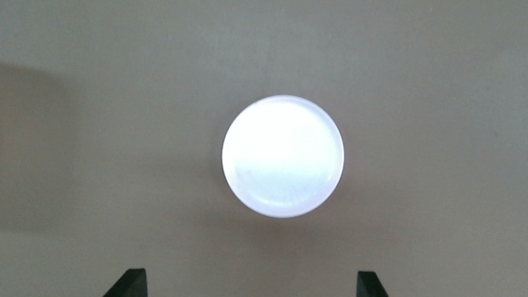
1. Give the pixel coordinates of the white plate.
(282,155)
